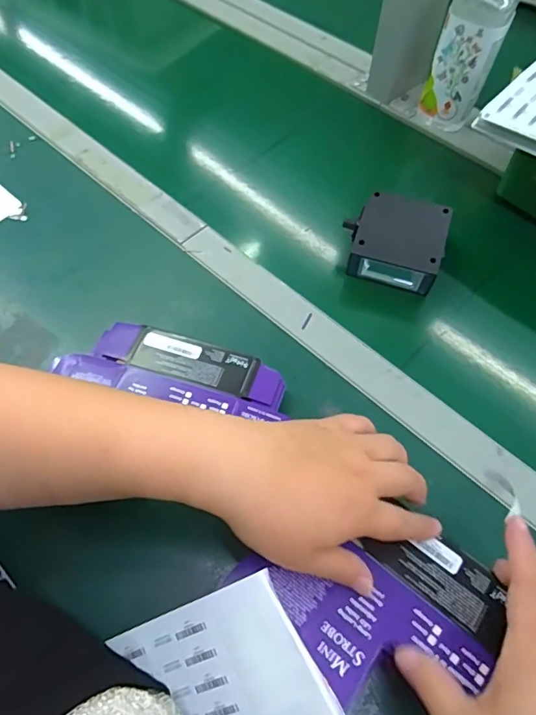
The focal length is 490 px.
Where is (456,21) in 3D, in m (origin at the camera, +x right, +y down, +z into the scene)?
(0.196, -0.350, 0.514)

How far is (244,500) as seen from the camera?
0.269 meters

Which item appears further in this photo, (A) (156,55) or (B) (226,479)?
(A) (156,55)

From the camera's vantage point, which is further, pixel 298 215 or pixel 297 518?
pixel 298 215

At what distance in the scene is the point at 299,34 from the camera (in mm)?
712

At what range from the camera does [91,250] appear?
1.708ft

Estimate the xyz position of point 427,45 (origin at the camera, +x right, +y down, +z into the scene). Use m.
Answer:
(0.195, -0.381, 0.604)

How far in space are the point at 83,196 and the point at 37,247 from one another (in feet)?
0.270

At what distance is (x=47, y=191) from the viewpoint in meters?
0.560

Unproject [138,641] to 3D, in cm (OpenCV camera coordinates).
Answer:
(-8.4, 18.4, 32.1)

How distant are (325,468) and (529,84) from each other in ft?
1.430

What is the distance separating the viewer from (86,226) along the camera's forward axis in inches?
20.99

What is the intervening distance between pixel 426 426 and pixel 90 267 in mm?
364

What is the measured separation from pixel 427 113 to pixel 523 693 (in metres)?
0.601

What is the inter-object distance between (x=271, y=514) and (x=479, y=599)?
155 millimetres

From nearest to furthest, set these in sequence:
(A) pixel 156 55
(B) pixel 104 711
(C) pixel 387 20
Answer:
1. (B) pixel 104 711
2. (C) pixel 387 20
3. (A) pixel 156 55

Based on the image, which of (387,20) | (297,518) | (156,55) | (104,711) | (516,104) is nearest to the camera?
(104,711)

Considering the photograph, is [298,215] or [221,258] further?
[298,215]

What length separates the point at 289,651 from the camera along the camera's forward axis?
0.916ft

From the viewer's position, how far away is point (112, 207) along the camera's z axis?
1.784ft

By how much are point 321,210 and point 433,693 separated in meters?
1.545

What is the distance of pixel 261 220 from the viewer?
1.744m

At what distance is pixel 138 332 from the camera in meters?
0.435
